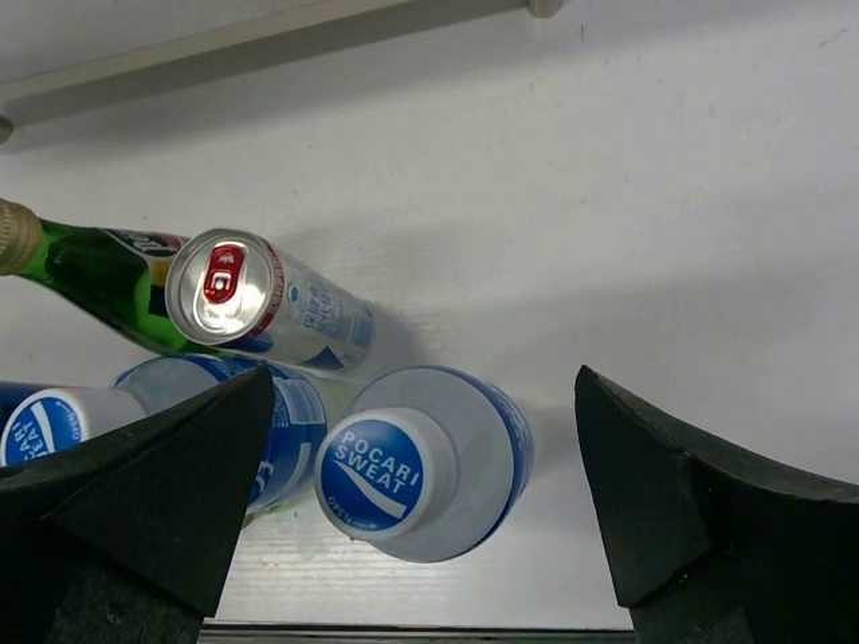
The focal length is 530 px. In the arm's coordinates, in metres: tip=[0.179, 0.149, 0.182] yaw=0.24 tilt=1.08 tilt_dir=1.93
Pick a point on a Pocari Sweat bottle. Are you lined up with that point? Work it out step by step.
Pocari Sweat bottle: at (424, 468)
Going straight down, the gripper lands at: (430, 387)
Error right in the picture ~ 0.008 m
Error up in the picture ~ -0.021 m
Picture right, in the arm's axes = (cos(yaw), sin(yaw)) = (cos(0.24), sin(0.24)) = (0.971, 0.238)
Picture up, in the arm's axes = (-sin(yaw), cos(yaw)) = (-0.238, 0.971)
Move = error right * picture right + error up * picture up = 0.008 * (0.971, 0.238) + (-0.021) * (-0.238, 0.971) = (0.013, -0.018) m
Target = tip + move = (0.179, 0.149) + (0.013, -0.018) = (0.192, 0.131) m
Length of the move = sqrt(0.013**2 + (-0.018)**2) = 0.022 m
Lined up (within 0.02 m)? 0.022 >= 0.02, so no
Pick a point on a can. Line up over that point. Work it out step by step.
Can: at (243, 295)
Going straight down, the gripper lands at: (430, 387)
Error right in the picture ~ -0.089 m
Error up in the picture ~ 0.040 m
Picture right, in the arm's axes = (cos(yaw), sin(yaw)) = (cos(0.24), sin(0.24)) = (0.971, 0.238)
Picture up, in the arm's axes = (-sin(yaw), cos(yaw)) = (-0.238, 0.971)
Move = error right * picture right + error up * picture up = -0.089 * (0.971, 0.238) + 0.040 * (-0.238, 0.971) = (-0.096, 0.018) m
Target = tip + move = (0.179, 0.149) + (-0.096, 0.018) = (0.083, 0.167) m
Length of the move = sqrt((-0.096)**2 + 0.018**2) = 0.098 m
Lined up before moving (within 0.02 m)? 0.098 >= 0.02, so no
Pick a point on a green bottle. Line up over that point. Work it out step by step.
Green bottle: at (109, 271)
Going straight down, the gripper lands at: (430, 387)
Error right in the picture ~ -0.147 m
Error up in the picture ~ 0.051 m
Picture right, in the arm's axes = (cos(yaw), sin(yaw)) = (cos(0.24), sin(0.24)) = (0.971, 0.238)
Picture up, in the arm's axes = (-sin(yaw), cos(yaw)) = (-0.238, 0.971)
Move = error right * picture right + error up * picture up = -0.147 * (0.971, 0.238) + 0.051 * (-0.238, 0.971) = (-0.155, 0.015) m
Target = tip + move = (0.179, 0.149) + (-0.155, 0.015) = (0.024, 0.164) m
Length of the move = sqrt((-0.155)**2 + 0.015**2) = 0.156 m
Lined up before moving (within 0.02 m)? 0.156 >= 0.02, so no
